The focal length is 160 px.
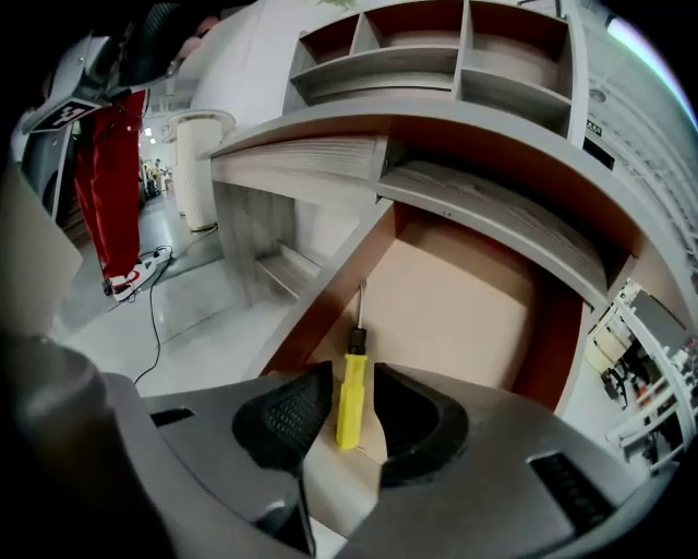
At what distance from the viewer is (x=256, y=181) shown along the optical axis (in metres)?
0.21

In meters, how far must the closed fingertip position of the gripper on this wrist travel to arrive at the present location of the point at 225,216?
0.62

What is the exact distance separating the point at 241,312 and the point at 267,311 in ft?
0.43

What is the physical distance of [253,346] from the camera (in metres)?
0.58

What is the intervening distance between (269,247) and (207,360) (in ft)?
1.77

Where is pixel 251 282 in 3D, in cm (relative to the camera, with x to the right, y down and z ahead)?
(-45.7, 0.6, 68.1)

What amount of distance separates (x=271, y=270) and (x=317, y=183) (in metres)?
0.55

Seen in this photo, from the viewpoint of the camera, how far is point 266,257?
26.21 inches

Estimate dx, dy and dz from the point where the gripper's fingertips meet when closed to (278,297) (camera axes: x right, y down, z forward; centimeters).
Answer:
(-36.8, 3.2, 69.3)

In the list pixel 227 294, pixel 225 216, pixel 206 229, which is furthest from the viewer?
pixel 206 229

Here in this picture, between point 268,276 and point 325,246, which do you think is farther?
point 268,276

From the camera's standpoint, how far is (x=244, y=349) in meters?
0.56

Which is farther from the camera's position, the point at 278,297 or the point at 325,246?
the point at 278,297

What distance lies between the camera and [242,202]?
19.18 inches

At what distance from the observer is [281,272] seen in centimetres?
62.3

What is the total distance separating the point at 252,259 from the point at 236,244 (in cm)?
10.0

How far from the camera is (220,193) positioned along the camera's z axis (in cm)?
41.3

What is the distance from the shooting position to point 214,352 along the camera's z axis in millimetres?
523

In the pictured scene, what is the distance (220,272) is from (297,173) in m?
0.69

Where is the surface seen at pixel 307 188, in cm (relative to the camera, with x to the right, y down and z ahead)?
(-4.8, -9.8, 15.8)

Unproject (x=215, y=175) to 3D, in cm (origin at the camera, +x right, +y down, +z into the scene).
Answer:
(-37.6, -29.2, 32.8)

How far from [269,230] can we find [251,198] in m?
0.15

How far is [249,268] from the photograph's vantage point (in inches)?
25.08

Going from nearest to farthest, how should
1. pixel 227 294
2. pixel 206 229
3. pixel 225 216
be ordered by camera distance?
pixel 225 216 → pixel 227 294 → pixel 206 229

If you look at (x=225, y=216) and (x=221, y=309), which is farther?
(x=221, y=309)

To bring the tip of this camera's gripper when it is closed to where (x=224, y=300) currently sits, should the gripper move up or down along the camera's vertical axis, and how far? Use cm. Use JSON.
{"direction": "down", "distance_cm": 4.2}
